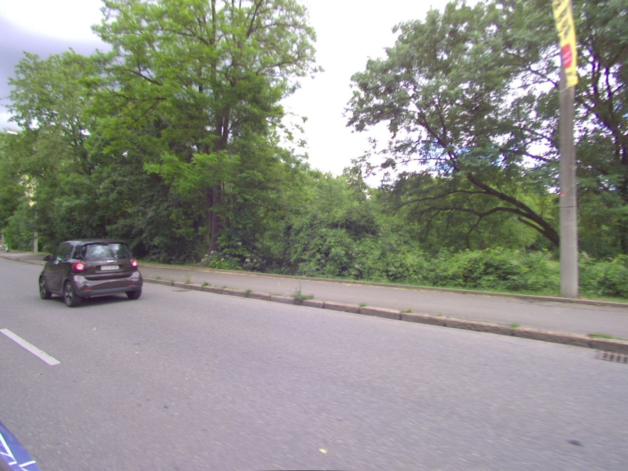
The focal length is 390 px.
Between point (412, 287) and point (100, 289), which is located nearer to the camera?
point (100, 289)

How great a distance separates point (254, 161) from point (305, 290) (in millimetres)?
8484

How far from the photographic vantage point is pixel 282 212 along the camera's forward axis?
17.8 m

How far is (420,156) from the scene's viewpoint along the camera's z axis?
2124 centimetres

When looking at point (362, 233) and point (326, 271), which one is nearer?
point (326, 271)

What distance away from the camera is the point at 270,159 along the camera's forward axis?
15.6 meters

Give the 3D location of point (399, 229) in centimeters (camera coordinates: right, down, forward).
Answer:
(307, -23, 1408)

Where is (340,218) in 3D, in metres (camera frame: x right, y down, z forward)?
(0.87, -0.57, 13.18)

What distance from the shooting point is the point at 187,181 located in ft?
49.3

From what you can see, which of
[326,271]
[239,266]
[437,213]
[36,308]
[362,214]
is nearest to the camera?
[36,308]

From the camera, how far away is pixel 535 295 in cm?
803

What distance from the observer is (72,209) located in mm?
22835

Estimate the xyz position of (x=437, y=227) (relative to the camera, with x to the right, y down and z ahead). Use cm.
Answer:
(817, -52, 2606)

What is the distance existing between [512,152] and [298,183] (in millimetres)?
9443

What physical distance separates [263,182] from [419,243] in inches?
275

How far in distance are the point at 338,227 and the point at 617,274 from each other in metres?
7.94

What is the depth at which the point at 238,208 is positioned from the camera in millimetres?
18706

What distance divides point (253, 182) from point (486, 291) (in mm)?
10225

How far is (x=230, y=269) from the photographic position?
619 inches

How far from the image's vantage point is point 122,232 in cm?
2452

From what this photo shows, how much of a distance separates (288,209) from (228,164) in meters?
3.60

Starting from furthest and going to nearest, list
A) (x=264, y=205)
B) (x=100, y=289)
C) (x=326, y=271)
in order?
(x=264, y=205)
(x=326, y=271)
(x=100, y=289)

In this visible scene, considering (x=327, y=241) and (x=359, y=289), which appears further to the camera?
(x=327, y=241)
